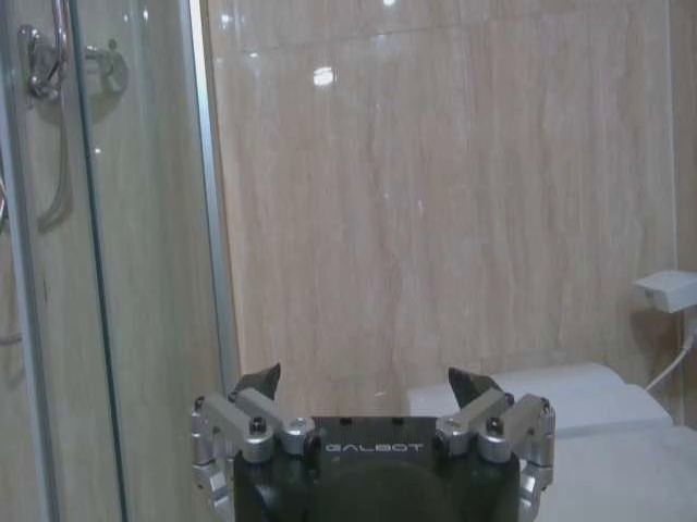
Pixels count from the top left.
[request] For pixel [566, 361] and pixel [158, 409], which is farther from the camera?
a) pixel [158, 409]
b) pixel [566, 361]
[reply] b)
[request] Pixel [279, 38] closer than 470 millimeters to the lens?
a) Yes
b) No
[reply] b)
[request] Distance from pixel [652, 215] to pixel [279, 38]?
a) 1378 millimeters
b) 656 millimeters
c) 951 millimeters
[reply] c)
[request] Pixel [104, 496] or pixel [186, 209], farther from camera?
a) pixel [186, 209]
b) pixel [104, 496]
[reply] a)
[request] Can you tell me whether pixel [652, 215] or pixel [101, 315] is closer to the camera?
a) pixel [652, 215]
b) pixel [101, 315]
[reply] b)
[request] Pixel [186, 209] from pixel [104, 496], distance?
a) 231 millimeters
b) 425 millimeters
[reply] b)
